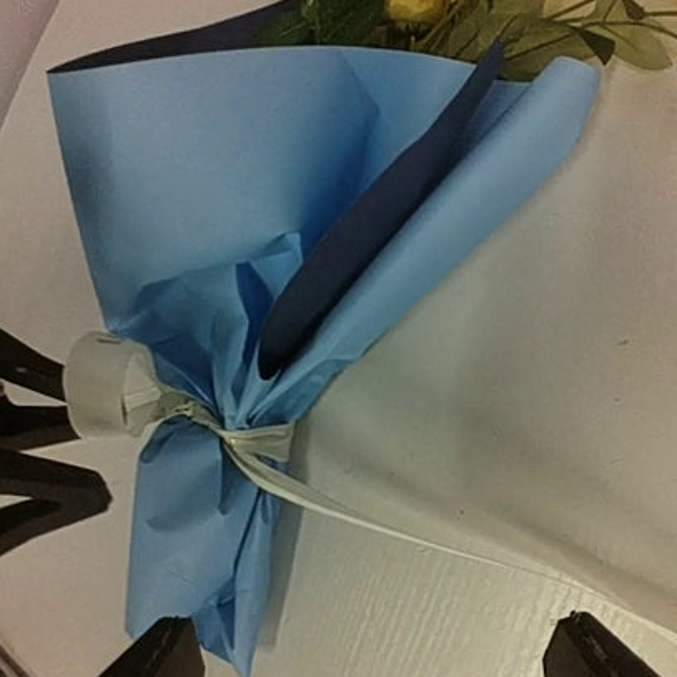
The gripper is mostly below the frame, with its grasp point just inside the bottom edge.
Question: aim check on the blue paper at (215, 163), tolerance 0.04 meters
Answer: No.

Question: remaining TCP advance to the blue paper? Reply in plain English.
Answer: Approximately 0.130 meters.

